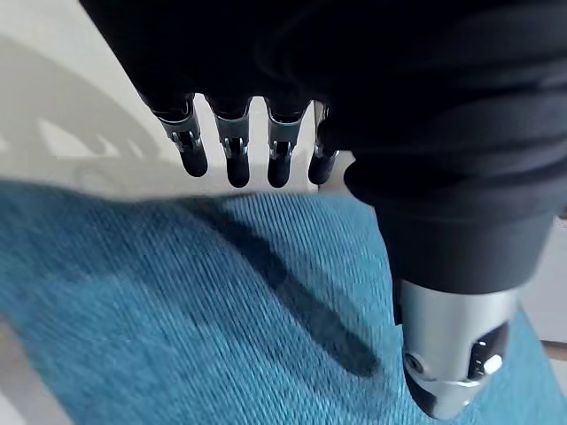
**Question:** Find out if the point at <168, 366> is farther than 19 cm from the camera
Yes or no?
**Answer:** no

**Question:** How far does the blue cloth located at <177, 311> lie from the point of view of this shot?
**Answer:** about 9.1 cm

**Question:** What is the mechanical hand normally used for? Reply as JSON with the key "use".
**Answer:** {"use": "grasping and handling objects"}

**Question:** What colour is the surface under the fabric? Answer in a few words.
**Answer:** Pale, whitish

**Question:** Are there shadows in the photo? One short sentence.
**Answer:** Yes, shadows fall across the fabric and the pale surface.

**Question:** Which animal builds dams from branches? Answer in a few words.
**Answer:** The beaver

